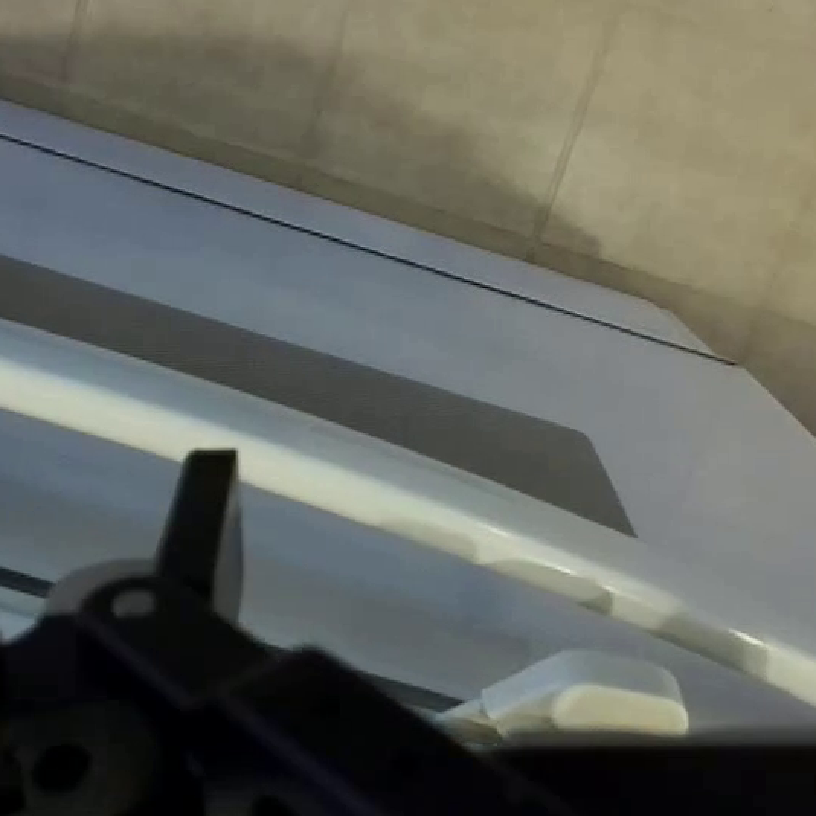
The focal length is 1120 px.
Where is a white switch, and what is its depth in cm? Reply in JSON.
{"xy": [594, 693], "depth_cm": 25.1}
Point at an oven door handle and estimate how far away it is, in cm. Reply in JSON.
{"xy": [84, 403], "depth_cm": 28.1}
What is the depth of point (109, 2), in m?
1.034
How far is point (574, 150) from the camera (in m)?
1.058
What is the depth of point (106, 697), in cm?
11.2
